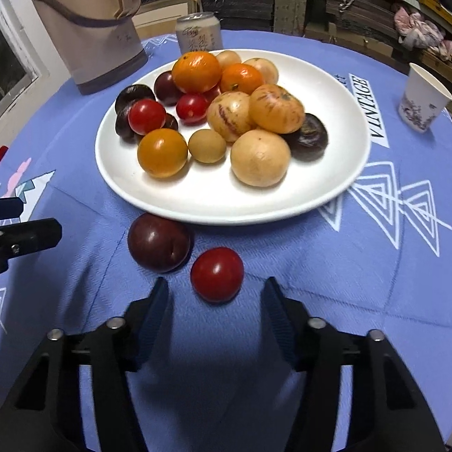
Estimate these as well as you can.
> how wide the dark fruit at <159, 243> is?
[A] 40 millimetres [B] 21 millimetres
A
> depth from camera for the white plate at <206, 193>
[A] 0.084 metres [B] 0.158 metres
B
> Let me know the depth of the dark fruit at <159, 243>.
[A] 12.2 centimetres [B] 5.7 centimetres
A
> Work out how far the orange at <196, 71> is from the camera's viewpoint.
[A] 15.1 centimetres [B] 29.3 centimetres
A
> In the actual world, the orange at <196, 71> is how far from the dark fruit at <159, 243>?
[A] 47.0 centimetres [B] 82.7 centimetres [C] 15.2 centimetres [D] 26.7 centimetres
C
